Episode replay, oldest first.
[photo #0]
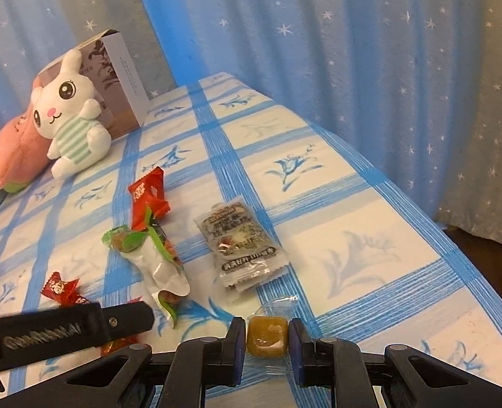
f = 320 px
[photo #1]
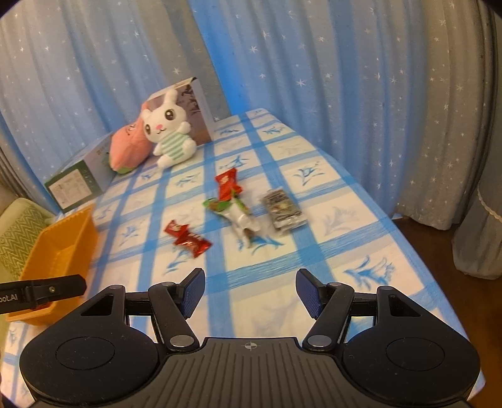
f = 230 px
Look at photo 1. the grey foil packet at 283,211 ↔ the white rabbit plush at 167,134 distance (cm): 38.2
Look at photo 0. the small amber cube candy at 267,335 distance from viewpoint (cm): 12.9
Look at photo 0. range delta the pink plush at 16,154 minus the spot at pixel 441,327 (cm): 33.5
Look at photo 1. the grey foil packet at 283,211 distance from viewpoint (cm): 32.1
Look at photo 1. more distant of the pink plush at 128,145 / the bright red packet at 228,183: pink plush
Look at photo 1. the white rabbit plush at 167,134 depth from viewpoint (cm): 53.3
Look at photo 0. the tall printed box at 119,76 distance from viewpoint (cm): 49.1
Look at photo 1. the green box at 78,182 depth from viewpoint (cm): 56.6
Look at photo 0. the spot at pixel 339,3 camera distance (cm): 55.7
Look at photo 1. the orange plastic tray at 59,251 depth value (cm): 45.0
